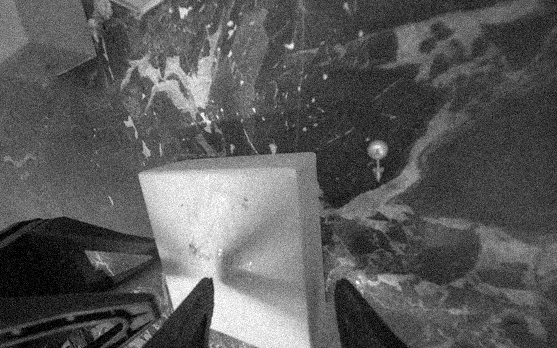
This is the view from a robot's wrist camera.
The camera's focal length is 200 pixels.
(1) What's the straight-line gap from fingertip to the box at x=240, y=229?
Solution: 0.033 metres
